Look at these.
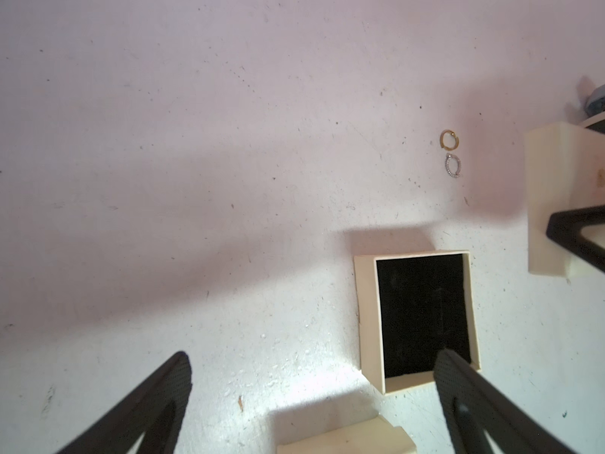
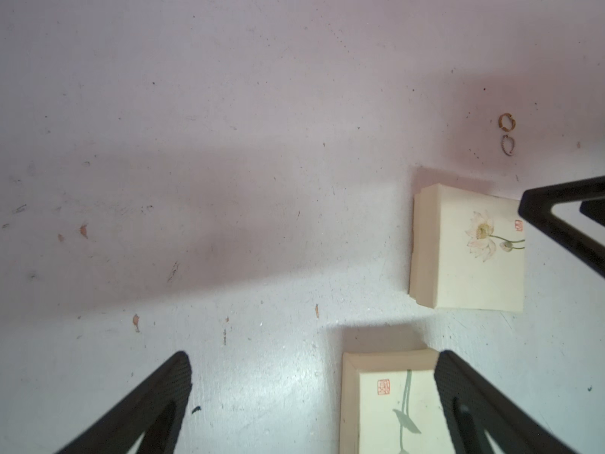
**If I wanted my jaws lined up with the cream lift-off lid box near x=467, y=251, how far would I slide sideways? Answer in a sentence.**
The left-right offset of the cream lift-off lid box near x=467, y=251 with respect to the end effector is 0.118 m to the right.

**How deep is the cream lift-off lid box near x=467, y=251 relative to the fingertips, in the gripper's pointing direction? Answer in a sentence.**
Ignoring sideways offset, the cream lift-off lid box near x=467, y=251 is ahead of the fingertips along the approach axis by 0.101 m.

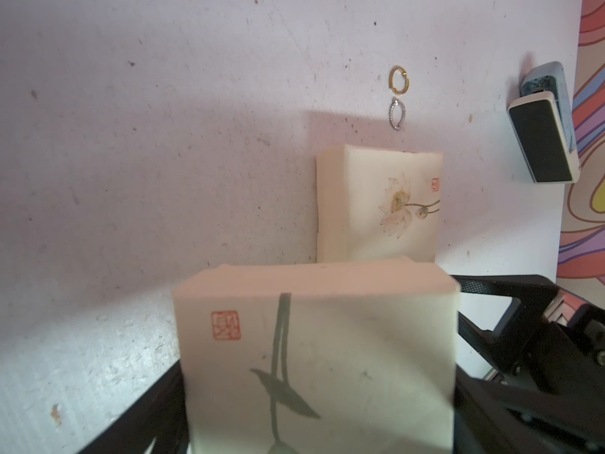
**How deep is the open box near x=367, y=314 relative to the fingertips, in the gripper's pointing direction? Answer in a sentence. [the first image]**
The axial distance from the jaws to the open box near x=367, y=314 is 0.072 m.

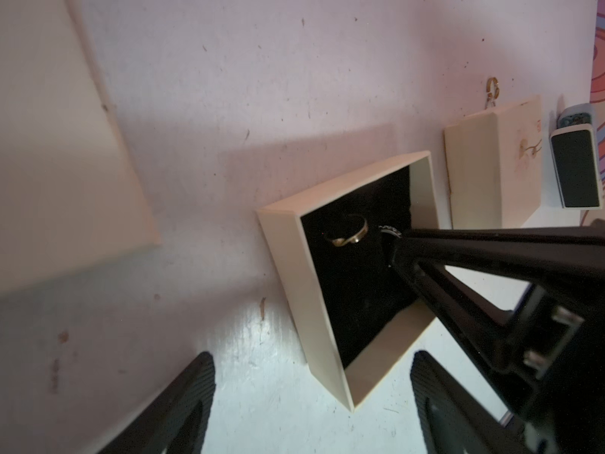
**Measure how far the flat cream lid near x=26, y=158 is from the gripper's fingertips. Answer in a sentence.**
The gap from the gripper tips to the flat cream lid near x=26, y=158 is around 0.098 m.

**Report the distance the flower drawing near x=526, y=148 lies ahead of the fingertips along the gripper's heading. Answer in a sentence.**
The fingertips would come level with the flower drawing near x=526, y=148 after a forward move of 0.131 m.

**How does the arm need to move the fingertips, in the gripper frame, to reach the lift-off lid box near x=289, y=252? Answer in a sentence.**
The TCP reaches the lift-off lid box near x=289, y=252 after a tool-frame translation of 0.009 m to the left, 0.032 m up and 0.025 m forward.

